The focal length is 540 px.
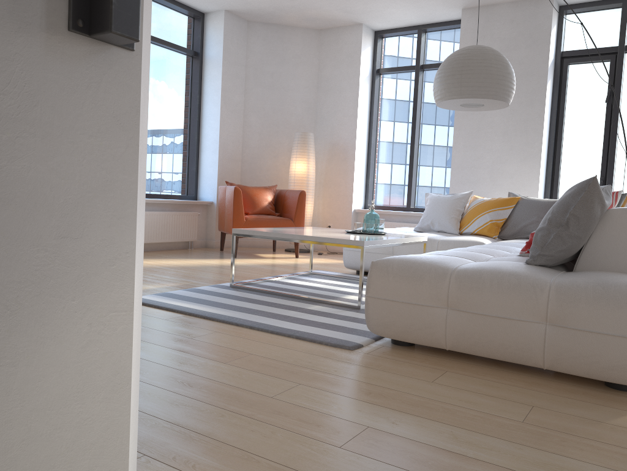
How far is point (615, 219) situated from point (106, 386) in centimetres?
238

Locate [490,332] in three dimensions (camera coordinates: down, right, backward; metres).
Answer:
(0.41, 0.75, -2.31)

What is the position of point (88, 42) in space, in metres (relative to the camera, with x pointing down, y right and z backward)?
(-0.30, -0.35, -0.83)

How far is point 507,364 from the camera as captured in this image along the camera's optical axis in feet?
7.93

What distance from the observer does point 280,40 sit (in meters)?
7.29

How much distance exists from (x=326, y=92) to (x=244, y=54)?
1191 millimetres

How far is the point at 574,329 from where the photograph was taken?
2129 mm

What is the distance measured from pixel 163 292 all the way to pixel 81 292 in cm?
288

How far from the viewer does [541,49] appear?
588 centimetres

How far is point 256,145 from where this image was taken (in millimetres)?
7323

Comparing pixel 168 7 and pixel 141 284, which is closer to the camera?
pixel 141 284

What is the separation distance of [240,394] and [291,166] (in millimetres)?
5352

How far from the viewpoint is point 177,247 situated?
663cm

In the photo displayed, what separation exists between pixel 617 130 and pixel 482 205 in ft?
6.51

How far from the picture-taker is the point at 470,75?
3828mm

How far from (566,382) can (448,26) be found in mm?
5643

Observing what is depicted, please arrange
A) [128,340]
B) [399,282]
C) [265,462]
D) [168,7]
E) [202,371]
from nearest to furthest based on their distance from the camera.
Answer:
1. [128,340]
2. [265,462]
3. [202,371]
4. [399,282]
5. [168,7]

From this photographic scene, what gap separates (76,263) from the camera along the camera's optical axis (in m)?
0.85

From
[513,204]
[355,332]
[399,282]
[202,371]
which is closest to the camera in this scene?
[202,371]

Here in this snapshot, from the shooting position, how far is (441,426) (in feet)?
5.56

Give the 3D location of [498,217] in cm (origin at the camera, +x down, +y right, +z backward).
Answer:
(-17, 171, -501)

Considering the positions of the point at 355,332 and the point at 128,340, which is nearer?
the point at 128,340

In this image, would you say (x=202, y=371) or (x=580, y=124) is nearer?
(x=202, y=371)
